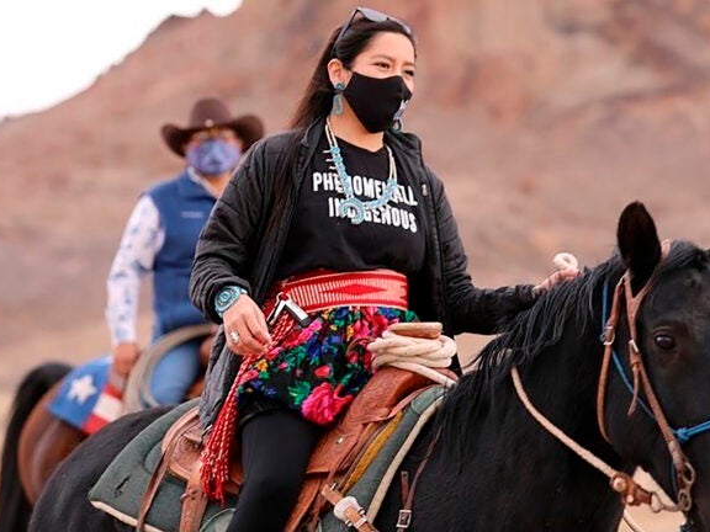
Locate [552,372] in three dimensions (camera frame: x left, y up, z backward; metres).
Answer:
(-0.47, -0.26, -6.66)

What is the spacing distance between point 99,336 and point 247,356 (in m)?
59.5

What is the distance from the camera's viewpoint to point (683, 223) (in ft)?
247

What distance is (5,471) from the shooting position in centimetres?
1496

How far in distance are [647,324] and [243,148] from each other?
9.21 meters

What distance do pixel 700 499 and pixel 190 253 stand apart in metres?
8.33

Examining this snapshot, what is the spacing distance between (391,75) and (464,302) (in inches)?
27.0

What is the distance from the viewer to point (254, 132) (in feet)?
49.8

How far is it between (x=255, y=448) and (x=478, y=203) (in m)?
71.9

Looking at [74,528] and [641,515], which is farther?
[641,515]

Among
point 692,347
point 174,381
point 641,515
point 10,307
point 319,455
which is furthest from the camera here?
point 10,307

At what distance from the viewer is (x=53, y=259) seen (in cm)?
7784

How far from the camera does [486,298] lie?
7.66 meters

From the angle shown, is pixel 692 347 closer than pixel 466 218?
Yes

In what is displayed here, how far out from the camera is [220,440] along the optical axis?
7.26m

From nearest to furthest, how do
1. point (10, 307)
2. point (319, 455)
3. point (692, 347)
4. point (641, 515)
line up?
point (692, 347) < point (319, 455) < point (641, 515) < point (10, 307)

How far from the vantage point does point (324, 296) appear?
7376 millimetres

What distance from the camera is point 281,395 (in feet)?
23.5

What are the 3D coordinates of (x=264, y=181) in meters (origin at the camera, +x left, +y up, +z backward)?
(0.24, 0.23, -7.41)

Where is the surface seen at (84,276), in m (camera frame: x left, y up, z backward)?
(7.36, -0.28, -75.62)

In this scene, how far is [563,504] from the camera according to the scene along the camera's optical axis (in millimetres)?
6498

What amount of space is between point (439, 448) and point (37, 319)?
66815mm

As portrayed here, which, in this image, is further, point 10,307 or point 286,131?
point 10,307
